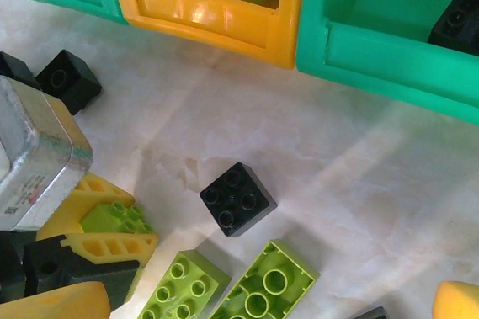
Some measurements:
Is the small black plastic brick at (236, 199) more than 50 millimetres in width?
nope
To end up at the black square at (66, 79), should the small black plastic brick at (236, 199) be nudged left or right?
left
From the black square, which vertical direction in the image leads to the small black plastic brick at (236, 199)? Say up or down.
down
